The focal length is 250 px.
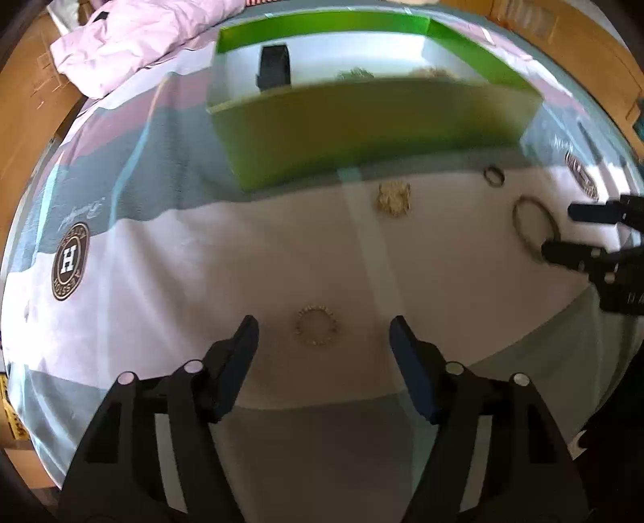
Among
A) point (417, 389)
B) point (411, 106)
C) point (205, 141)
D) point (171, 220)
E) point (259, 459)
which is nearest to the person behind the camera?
point (417, 389)

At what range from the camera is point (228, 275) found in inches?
5.48

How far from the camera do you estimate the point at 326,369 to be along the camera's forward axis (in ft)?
0.391

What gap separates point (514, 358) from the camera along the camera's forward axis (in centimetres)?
11.4

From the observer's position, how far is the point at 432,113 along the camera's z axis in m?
0.133

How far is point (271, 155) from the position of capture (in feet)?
0.449

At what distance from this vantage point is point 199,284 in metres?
0.137

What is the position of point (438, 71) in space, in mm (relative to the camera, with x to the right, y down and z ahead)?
(117, -185, 176)

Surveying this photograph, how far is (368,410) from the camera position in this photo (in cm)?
11.0

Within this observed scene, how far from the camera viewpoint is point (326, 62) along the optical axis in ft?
0.778

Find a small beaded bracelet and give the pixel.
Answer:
[317,340]

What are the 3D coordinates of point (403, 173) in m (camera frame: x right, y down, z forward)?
(0.059, -0.060, 0.166)

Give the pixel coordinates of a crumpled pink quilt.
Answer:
[132,41]

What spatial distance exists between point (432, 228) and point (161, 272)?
0.181 meters

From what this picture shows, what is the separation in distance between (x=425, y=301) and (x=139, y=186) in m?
0.240

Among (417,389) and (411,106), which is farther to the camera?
(411,106)

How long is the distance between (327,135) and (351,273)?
8.2 cm
